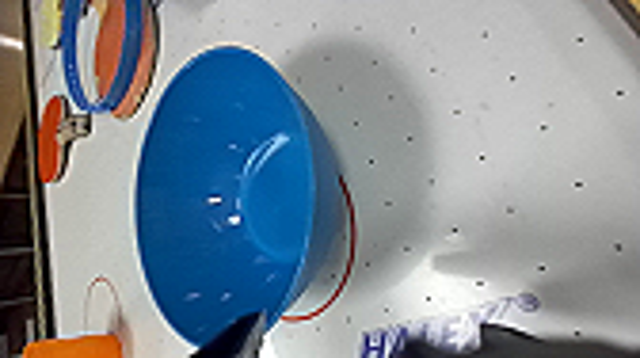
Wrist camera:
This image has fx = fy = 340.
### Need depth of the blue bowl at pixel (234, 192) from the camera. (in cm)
26.0 cm

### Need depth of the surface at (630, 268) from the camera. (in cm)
12.2 cm

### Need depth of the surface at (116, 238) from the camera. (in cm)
42.9 cm

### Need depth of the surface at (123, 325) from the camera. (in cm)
40.5 cm

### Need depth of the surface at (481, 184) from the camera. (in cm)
15.6 cm

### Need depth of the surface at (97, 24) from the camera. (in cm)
49.9 cm

